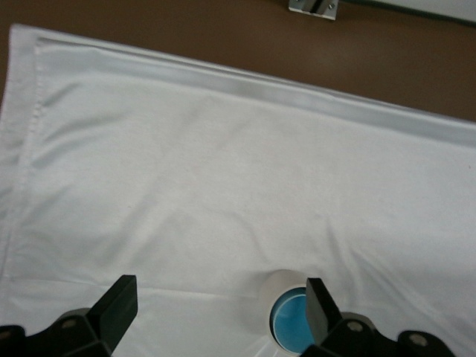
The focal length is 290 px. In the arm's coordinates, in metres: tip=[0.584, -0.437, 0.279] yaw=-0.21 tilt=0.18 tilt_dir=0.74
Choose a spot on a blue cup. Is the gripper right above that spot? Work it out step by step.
Blue cup: at (294, 326)
Where the gripper would land: (215, 232)
Gap right in the image ≈ 0.098 m
Gap up in the image ≈ -0.113 m
Image right, in the arm's axes = (cos(yaw), sin(yaw)) = (cos(-0.21), sin(-0.21)) = (0.978, -0.208)
Image up, in the arm's axes = (-sin(yaw), cos(yaw)) = (0.208, 0.978)
Move = gap right * image right + gap up * image up = 0.098 * (0.978, -0.208) + (-0.113) * (0.208, 0.978) = (0.072, -0.131) m
Goal = tip + move = (0.584, -0.437) + (0.072, -0.131) = (0.656, -0.568) m
Distance to move = sqrt(0.072^2 + (-0.131)^2) = 0.149 m
Lined up (within 0.02 m)? 0.149 >= 0.02, so no
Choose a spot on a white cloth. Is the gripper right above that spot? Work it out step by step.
White cloth: at (223, 163)
Where the gripper would land: (215, 232)
Gap right in the image ≈ 0.014 m
Gap up in the image ≈ 0.106 m
Image right, in the arm's axes = (cos(yaw), sin(yaw)) = (cos(-0.21), sin(-0.21)) = (0.978, -0.208)
Image up, in the arm's axes = (-sin(yaw), cos(yaw)) = (0.208, 0.978)
Move = gap right * image right + gap up * image up = 0.014 * (0.978, -0.208) + 0.106 * (0.208, 0.978) = (0.036, 0.101) m
Goal = tip + move = (0.584, -0.437) + (0.036, 0.101) = (0.620, -0.336) m
Distance to move = sqrt(0.036^2 + 0.101^2) = 0.107 m
Lined up (within 0.02 m)? 0.107 >= 0.02, so no
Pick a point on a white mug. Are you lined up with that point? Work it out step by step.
White mug: at (280, 286)
Where the gripper would land: (215, 232)
Gap right in the image ≈ 0.090 m
Gap up in the image ≈ -0.073 m
Image right, in the arm's axes = (cos(yaw), sin(yaw)) = (cos(-0.21), sin(-0.21)) = (0.978, -0.208)
Image up, in the arm's axes = (-sin(yaw), cos(yaw)) = (0.208, 0.978)
Move = gap right * image right + gap up * image up = 0.090 * (0.978, -0.208) + (-0.073) * (0.208, 0.978) = (0.073, -0.090) m
Goal = tip + move = (0.584, -0.437) + (0.073, -0.090) = (0.657, -0.527) m
Distance to move = sqrt(0.073^2 + (-0.090)^2) = 0.116 m
Lined up (within 0.02 m)? 0.116 >= 0.02, so no
